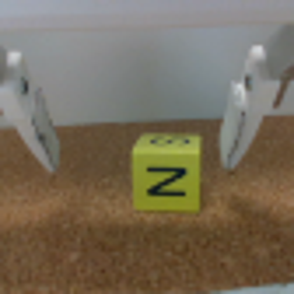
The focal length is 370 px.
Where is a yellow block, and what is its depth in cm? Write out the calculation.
Pixel: (166, 166)
Endpoints: (134, 173), (197, 173)
Apparent size = 197 - 134 = 63 px
Real size ≈ 3.2 cm
Distance from the camera = focal length × real size / apparent size = 370 × 3.2 / 63 = 18.8 cm
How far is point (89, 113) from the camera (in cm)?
41.3
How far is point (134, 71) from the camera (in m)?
0.408
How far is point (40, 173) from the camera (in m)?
0.259
